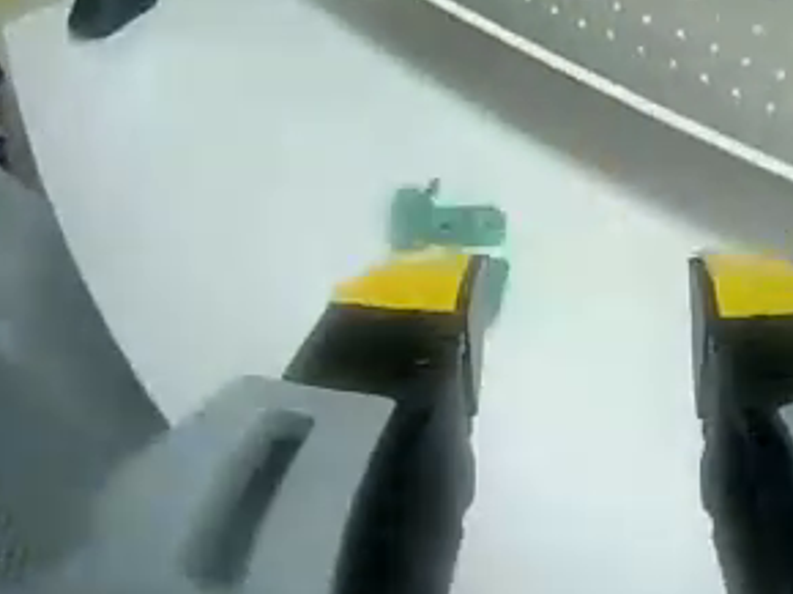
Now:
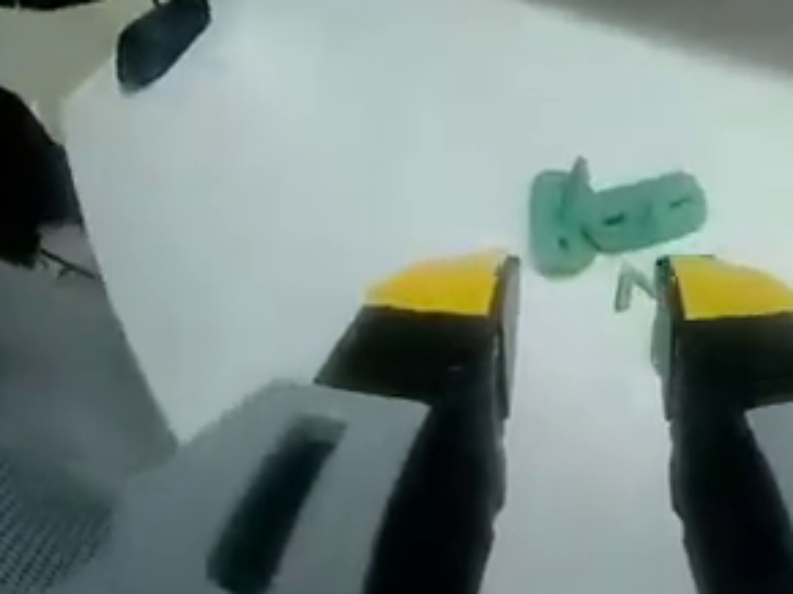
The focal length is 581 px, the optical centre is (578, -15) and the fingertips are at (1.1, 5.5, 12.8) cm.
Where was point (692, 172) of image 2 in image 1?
[502, 209]
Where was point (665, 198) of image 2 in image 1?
[482, 220]
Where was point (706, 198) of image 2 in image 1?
[506, 227]
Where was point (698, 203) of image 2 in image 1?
[501, 229]
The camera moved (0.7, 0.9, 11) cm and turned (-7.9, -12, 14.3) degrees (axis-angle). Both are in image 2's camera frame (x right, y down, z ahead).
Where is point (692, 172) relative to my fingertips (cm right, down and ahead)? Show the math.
In image 1: (502, 209)
Lens distortion: too large to triangulate
Estimated depth ~ 21.8 cm
Right of the camera ~ 4.5 cm
Down from the camera ~ 7.3 cm
From the fingertips = (right, down, depth) - fingertips = (4.5, 7.3, 21.8) - (1.1, 5.5, 12.8) = (3.4, 1.8, 9.0) cm
If I closed now, would that point be between the fingertips? no
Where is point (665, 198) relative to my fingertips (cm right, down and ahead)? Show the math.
In image 1: (482, 220)
Lens distortion: too large to triangulate
Estimated depth ~ 20.2 cm
Right of the camera ~ 3.2 cm
Down from the camera ~ 7.8 cm
From the fingertips = (right, down, depth) - fingertips = (3.2, 7.8, 20.2) - (1.1, 5.5, 12.8) = (2.1, 2.3, 7.4) cm
If I closed now, would that point be between the fingertips? no
